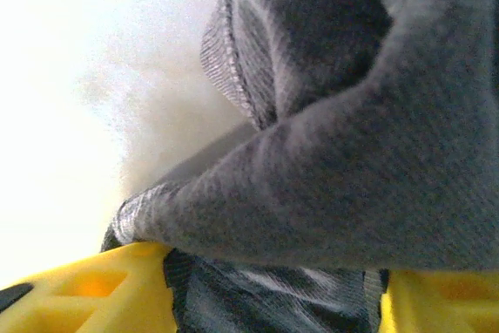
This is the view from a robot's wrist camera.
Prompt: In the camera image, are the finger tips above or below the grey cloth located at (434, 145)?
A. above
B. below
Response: B

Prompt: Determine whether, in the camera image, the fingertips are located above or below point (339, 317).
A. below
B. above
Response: B

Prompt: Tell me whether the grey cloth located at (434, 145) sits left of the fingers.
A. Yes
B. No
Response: B

